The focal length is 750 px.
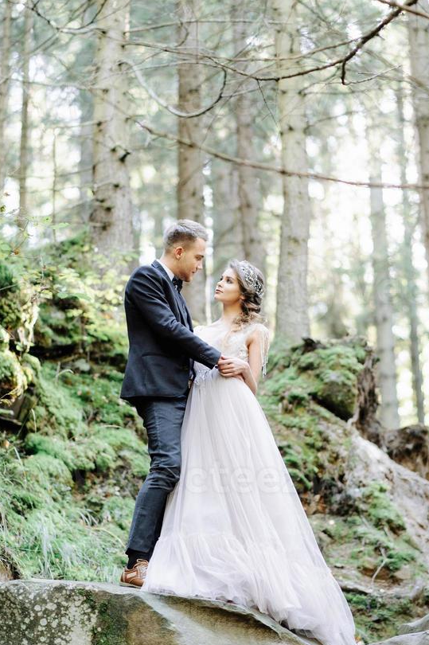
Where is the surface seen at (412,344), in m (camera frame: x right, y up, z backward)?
(6.07, -0.67, -22.87)

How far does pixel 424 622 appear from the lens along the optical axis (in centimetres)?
476

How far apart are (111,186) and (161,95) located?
8278mm

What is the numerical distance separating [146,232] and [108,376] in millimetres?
17339

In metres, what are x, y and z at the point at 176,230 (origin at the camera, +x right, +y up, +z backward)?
(-0.26, 0.62, -5.01)

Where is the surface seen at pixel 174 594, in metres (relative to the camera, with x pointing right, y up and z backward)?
(-0.21, -1.46, -4.09)

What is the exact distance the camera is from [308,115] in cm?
1430

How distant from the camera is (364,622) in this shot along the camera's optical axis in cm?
634

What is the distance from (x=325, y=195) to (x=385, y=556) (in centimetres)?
1681

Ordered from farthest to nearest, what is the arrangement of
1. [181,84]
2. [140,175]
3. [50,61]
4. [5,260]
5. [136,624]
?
[140,175] > [50,61] > [181,84] > [5,260] > [136,624]

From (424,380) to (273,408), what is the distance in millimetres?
23832

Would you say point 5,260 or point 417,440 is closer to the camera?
point 5,260

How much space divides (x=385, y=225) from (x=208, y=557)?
1675 cm

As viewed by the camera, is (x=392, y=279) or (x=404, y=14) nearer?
(x=404, y=14)

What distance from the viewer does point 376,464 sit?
8.16 m

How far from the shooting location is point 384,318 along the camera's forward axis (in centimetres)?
1855

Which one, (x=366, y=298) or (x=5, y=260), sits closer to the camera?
(x=5, y=260)

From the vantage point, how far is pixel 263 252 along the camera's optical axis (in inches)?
616

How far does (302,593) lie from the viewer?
439 centimetres

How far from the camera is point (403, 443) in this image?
9.49 m

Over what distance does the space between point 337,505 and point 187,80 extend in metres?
8.19

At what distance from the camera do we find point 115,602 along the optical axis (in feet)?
12.8

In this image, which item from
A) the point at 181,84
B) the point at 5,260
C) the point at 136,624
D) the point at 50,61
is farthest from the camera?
the point at 50,61
